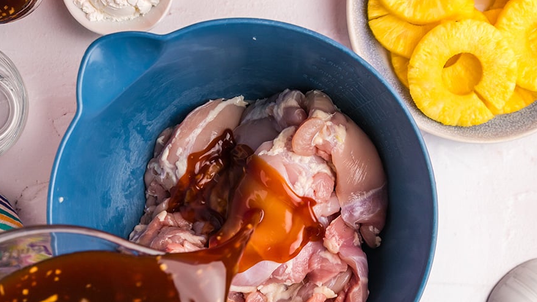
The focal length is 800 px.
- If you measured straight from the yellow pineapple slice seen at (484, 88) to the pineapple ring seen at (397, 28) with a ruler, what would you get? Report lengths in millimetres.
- 82 mm
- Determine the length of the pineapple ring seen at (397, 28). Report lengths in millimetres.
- 93 mm
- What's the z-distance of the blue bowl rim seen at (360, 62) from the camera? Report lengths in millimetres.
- 537 mm
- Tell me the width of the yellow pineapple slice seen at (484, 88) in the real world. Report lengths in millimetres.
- 86 mm
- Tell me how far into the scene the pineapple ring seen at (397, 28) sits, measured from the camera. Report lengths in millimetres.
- 631 mm
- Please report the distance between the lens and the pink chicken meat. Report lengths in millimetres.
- 581 mm
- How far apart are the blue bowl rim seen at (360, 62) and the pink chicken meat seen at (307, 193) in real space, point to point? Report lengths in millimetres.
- 105 mm
